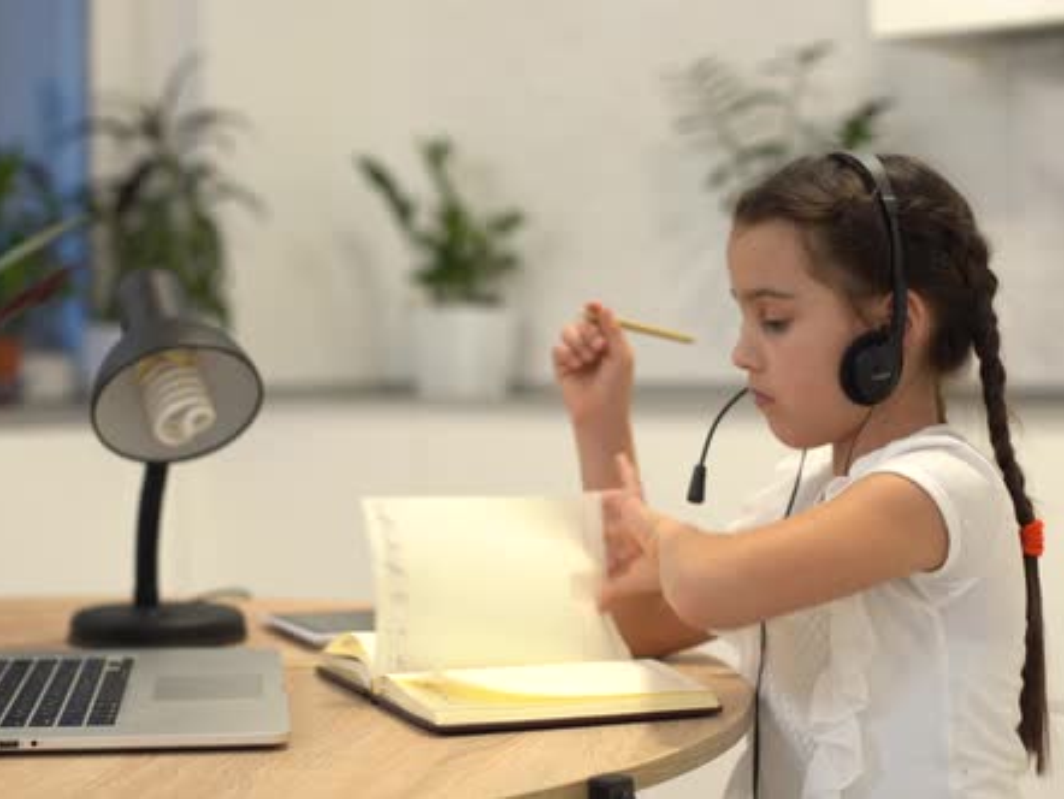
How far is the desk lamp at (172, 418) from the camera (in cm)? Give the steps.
Endpoints: (169, 271), (138, 646)
True span ≈ 33.8 cm
Apparent span = √((169 − 138)² + (646 − 271)²) = 376 px
Focal length ≈ 1700 px
Depth = focal length × true span ÷ apparent span = 1700 × 33.8 ÷ 376 = 152.8 cm
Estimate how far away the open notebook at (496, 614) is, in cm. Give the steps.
Endpoints: (327, 677), (696, 679)
True span ≈ 30.3 cm
Apparent span = √((696 − 327)² + (679 − 677)²) = 369 px
Depth = focal length × true span ÷ apparent span = 1700 × 30.3 ÷ 369 = 139.6 cm
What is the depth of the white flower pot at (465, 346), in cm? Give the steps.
Endpoints: (413, 352), (516, 352)
True span ≈ 22.3 cm
Apparent span = 516 − 413 = 103 px
Depth = focal length × true span ÷ apparent span = 1700 × 22.3 ÷ 103 = 368.1 cm
